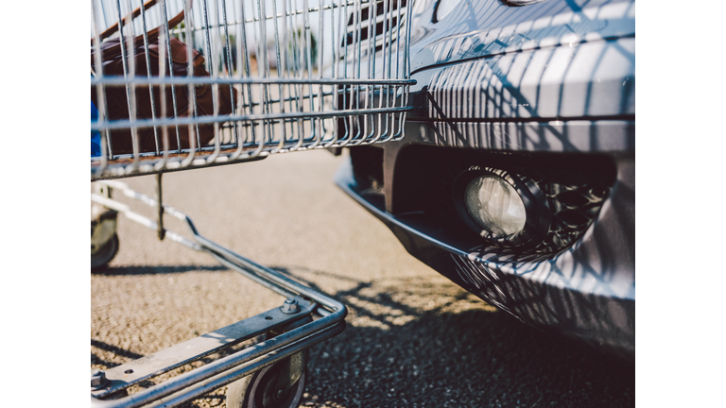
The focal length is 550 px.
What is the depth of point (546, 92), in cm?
56.0
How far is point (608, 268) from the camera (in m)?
0.564
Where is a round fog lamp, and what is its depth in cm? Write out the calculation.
Location: (494, 205)
Edges: (470, 181), (520, 230)
Size in pixels = sqrt((520 - 470)^2 + (230 - 181)^2) = 70 px
Physical size: about 8.7 cm
Distance from the camera = focal length * physical size / size in pixels = 550 * 8.7 / 70 = 68.4 cm
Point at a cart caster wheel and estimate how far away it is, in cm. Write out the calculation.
Location: (103, 237)
Edges: (100, 270), (104, 208)
Size in pixels = sqrt((104 - 100)^2 + (270 - 208)^2) = 62 px
Physical size: about 12.2 cm
Distance from the camera = focal length * physical size / size in pixels = 550 * 12.2 / 62 = 108.2 cm
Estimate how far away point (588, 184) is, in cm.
60.4
